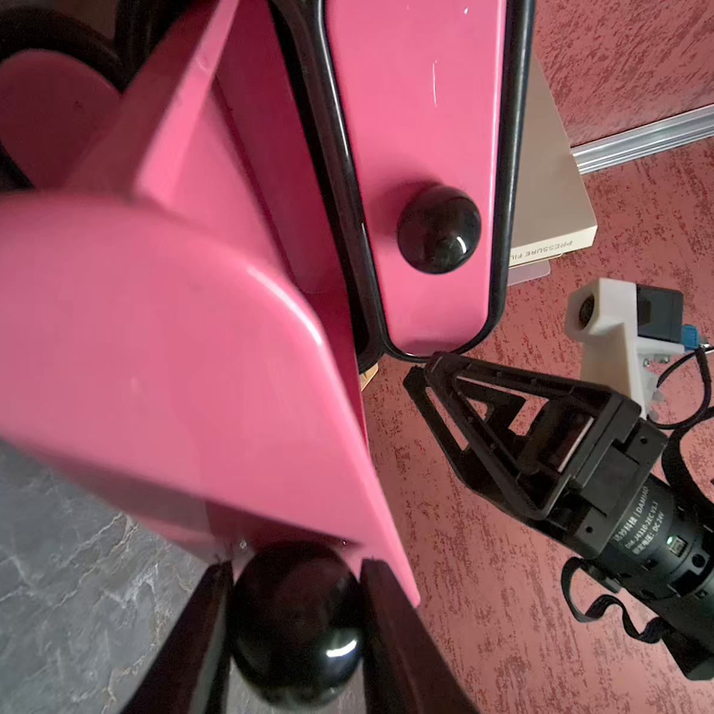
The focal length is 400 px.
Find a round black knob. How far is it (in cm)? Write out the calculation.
Pixel: (438, 229)
Edge pixels: (410, 202), (468, 259)
Size in the image = √((468 - 410)² + (259 - 202)²) = 81 px
Actual size ≈ 2.9 cm
Depth = focal length · actual size / size in the image = 400 · 2.9 / 81 = 14.3 cm
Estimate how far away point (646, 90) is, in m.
0.57
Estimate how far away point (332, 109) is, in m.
0.13
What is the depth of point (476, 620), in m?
0.64
